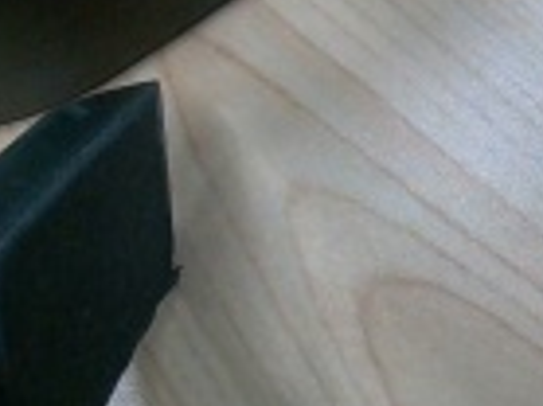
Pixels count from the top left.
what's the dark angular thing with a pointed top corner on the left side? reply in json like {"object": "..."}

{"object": "gripper finger"}

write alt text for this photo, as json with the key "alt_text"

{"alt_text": "blurry close-up of a pale wood-grain surface with a dark, angular gripper finger at the left and a dark curved edge in the top left corner"}

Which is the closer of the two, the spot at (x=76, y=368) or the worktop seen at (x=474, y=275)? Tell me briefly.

The spot at (x=76, y=368) is closer to the camera.

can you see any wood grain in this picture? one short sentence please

yes, there are wood grain lines visible.

